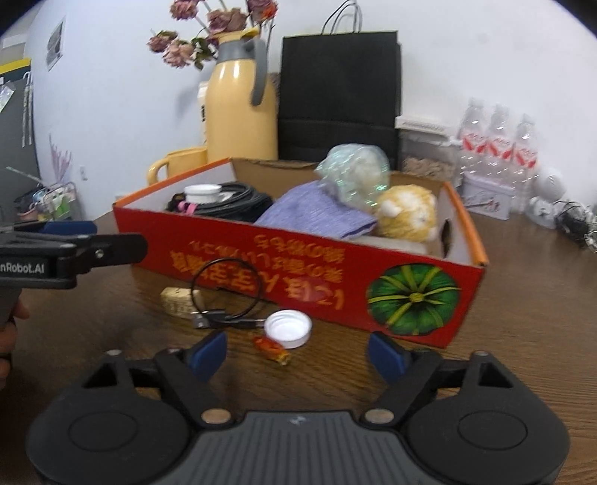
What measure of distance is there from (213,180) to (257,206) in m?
0.124

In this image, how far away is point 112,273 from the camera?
0.845 ft

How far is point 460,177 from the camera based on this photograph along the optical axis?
45.2 cm

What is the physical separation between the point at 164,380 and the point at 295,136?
56.8 centimetres

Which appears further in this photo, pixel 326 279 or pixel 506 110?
pixel 506 110

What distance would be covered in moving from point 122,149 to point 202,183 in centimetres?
95.0

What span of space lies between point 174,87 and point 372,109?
682mm

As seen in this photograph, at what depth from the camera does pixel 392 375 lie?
0.100m

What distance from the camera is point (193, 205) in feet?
0.923

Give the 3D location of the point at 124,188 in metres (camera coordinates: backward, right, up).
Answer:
(-1.061, -0.811, 0.373)

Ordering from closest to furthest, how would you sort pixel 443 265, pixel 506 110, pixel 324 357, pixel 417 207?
1. pixel 443 265
2. pixel 324 357
3. pixel 417 207
4. pixel 506 110

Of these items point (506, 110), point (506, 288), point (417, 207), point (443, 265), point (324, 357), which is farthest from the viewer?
point (506, 110)

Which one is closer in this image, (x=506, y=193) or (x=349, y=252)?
(x=349, y=252)

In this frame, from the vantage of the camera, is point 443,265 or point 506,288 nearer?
point 443,265

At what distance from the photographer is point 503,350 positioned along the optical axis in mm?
168

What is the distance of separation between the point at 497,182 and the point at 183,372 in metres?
0.574

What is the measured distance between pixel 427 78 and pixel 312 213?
50.7 cm

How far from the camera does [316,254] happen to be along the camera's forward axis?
0.564 ft

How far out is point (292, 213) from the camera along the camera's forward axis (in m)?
0.253

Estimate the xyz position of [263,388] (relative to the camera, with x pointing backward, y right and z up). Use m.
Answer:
(-0.155, -0.021, -0.071)

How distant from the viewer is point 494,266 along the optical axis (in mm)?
275

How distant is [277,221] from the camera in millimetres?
260

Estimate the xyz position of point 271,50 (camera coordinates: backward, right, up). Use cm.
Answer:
(-54.5, -7.1, 55.8)
